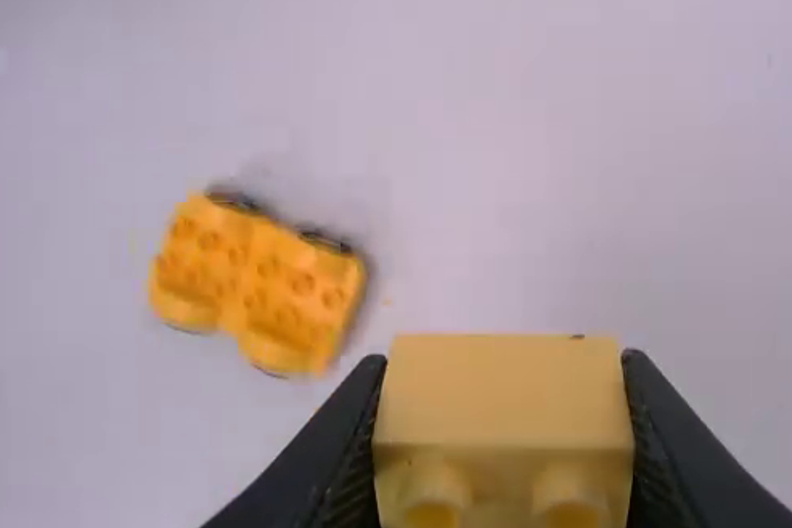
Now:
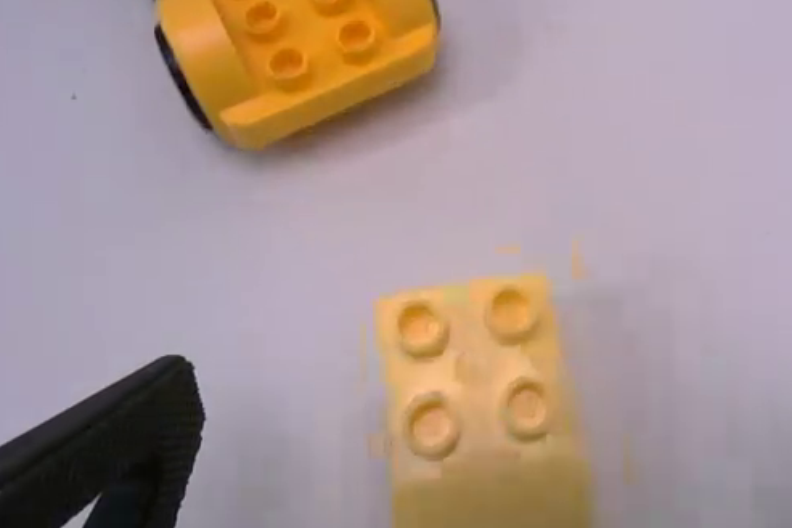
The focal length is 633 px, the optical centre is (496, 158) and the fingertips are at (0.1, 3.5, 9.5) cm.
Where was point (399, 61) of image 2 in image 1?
[353, 296]
